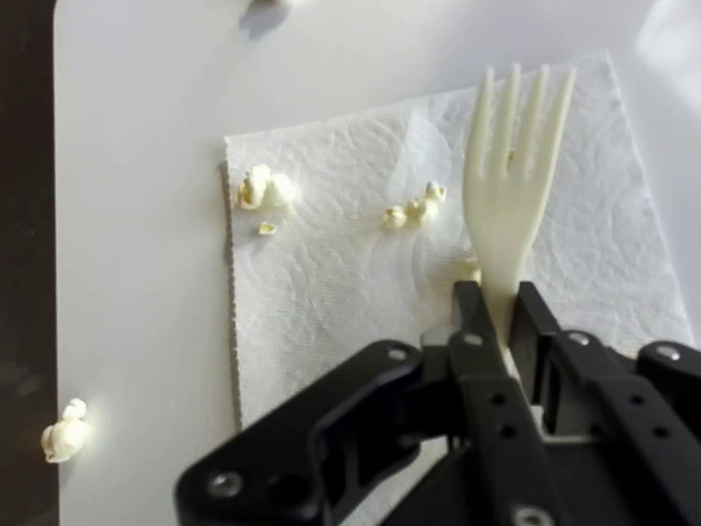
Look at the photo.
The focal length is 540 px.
From where the picture was taken, the cream plastic fork near (x=507, y=197) is about 0.169 meters away.
From where the picture was taken, the surface at (x=117, y=88) is about 0.295 meters away.
The camera sees the surface at (x=9, y=196) at a depth of 1.249 meters.
The depth of the white paper towel near (x=334, y=292) is 0.233 meters.
